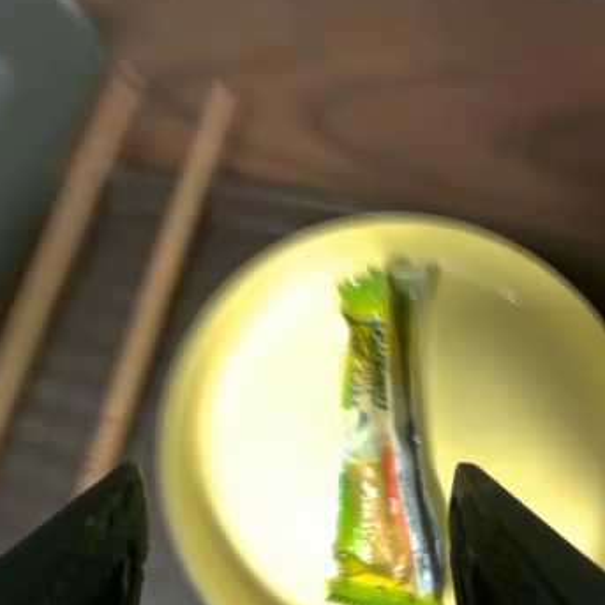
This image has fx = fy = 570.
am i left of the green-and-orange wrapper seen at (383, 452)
Yes.
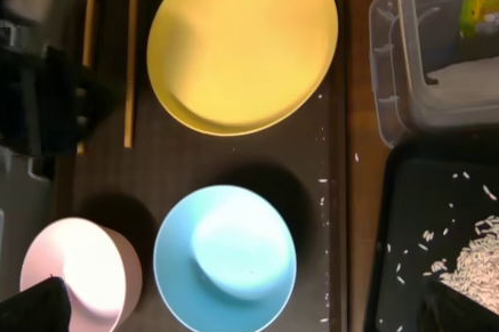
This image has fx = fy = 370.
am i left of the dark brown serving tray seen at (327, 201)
Yes.
